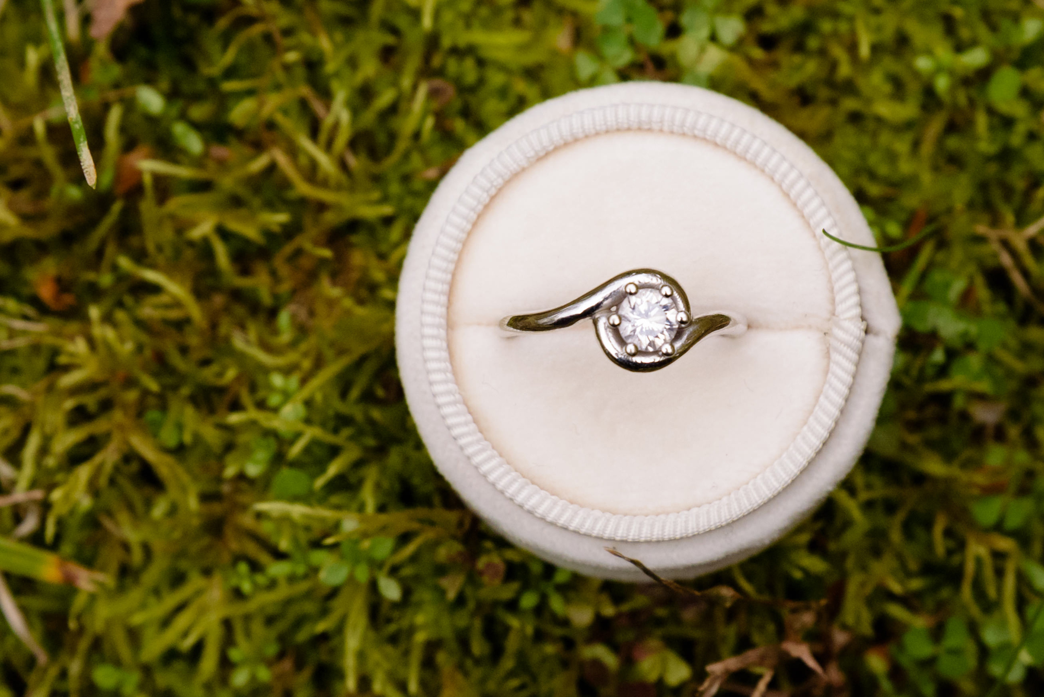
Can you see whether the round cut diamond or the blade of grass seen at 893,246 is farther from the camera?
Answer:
the blade of grass
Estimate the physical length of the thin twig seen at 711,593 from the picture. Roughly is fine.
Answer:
2 centimetres
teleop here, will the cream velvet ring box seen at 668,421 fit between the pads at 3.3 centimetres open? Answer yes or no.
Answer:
no
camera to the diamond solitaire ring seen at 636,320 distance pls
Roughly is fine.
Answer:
8 centimetres
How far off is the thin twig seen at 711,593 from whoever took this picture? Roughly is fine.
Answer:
11 centimetres
